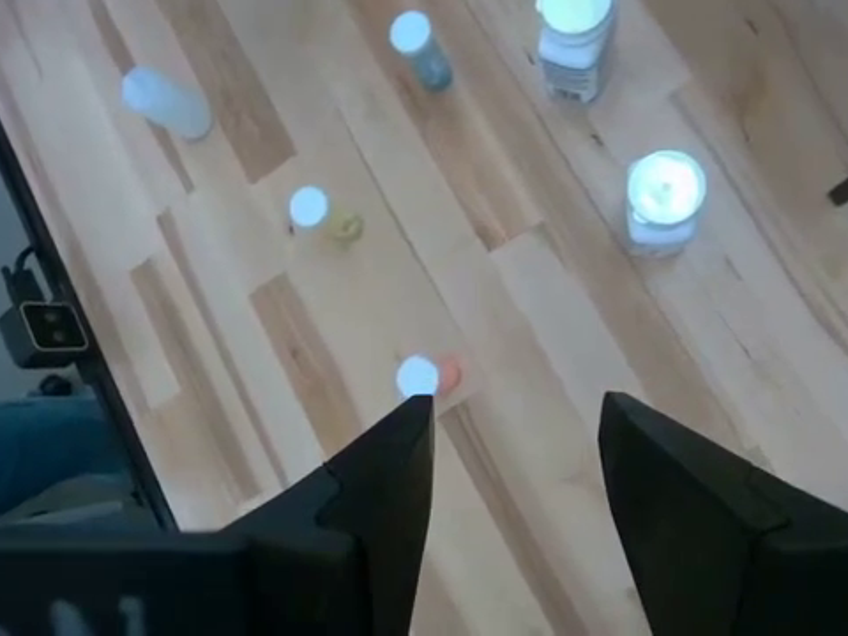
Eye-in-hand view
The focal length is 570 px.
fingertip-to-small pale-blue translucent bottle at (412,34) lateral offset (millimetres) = left 45
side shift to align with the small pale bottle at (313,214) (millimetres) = left 109
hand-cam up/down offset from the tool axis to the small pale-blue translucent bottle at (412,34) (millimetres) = up 100
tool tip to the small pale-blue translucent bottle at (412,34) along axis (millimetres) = 300
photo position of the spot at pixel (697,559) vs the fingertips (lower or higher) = lower
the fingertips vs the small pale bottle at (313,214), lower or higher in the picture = lower
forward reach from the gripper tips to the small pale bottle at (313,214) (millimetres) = 272
